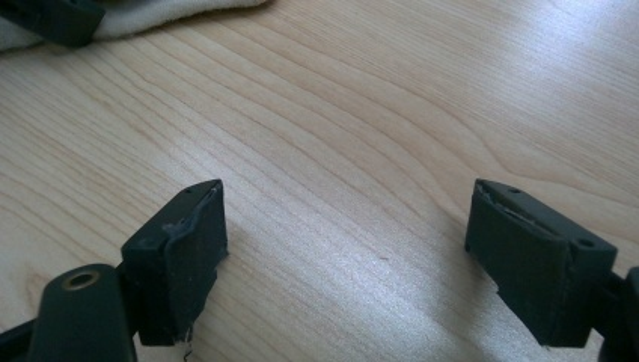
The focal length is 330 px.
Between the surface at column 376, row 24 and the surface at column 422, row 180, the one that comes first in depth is the surface at column 422, row 180.
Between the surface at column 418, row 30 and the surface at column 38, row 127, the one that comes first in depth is the surface at column 38, row 127.
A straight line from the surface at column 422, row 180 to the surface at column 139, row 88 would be twelve centimetres long.
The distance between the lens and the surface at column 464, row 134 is twelve centimetres.
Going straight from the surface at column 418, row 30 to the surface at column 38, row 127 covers seventeen centimetres.
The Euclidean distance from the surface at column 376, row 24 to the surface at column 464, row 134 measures seven centimetres.
